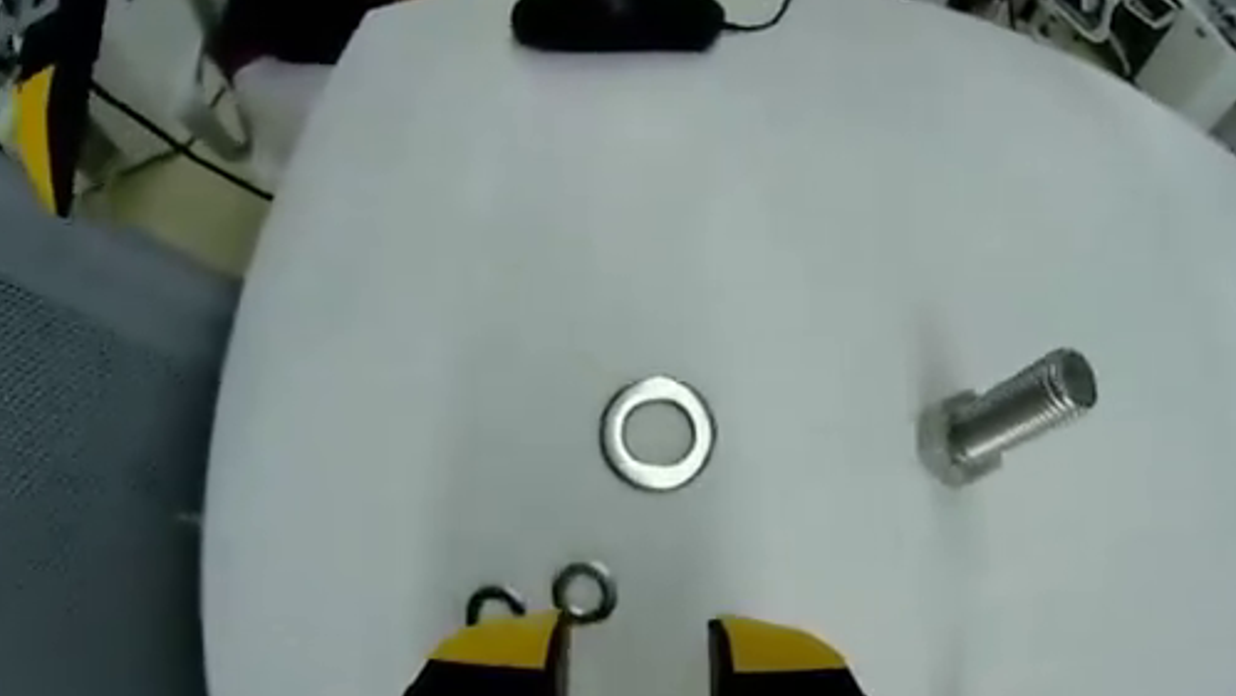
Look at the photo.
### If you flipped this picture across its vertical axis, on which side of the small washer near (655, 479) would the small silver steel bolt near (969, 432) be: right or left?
left

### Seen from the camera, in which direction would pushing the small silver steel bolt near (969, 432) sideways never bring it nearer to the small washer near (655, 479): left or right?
right

